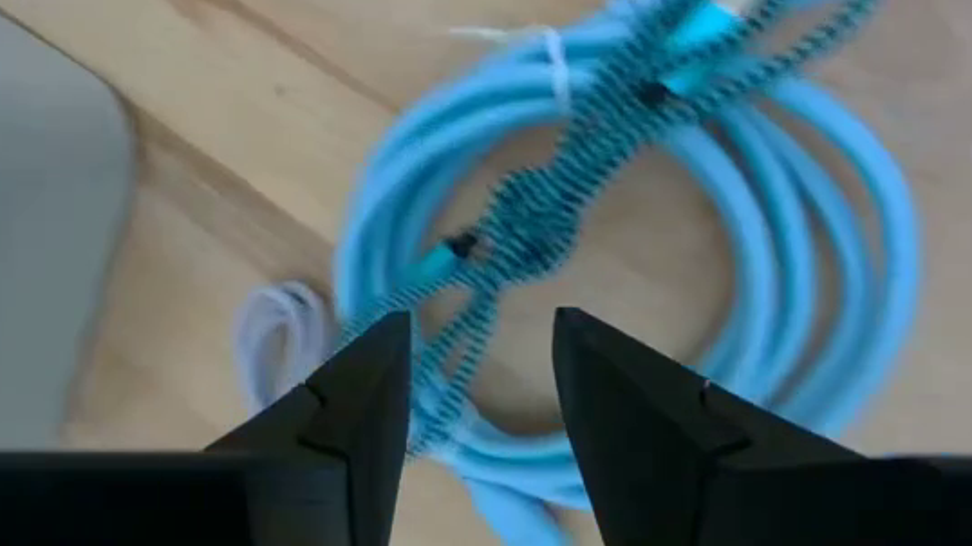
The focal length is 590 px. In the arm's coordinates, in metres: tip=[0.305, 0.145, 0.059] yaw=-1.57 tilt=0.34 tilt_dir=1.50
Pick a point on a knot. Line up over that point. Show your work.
Knot: pixel (535, 208)
Going straight down, the gripper lands at: (508, 276)
Gap right in the picture ≈ 0.004 m
Gap up in the picture ≈ 0.016 m
Picture right, in the arm's axes = (cos(yaw), sin(yaw)) = (cos(-1.57), sin(-1.57)) = (0.001, -1.000)
Picture up, in the arm's axes = (-sin(yaw), cos(yaw)) = (1.000, 0.001)
Move = gap right · picture right + gap up · picture up = 0.004 · (0.001, -1.000) + 0.016 · (1.000, 0.001) = (0.016, -0.004) m
Goal = tip + move = (0.305, 0.145) + (0.016, -0.004) = (0.321, 0.141) m
Distance to move = √(0.016² + (-0.004)²) = 0.016 m
Lined up before the move (within 0.02 m)? 0.016 < 0.02, so yes
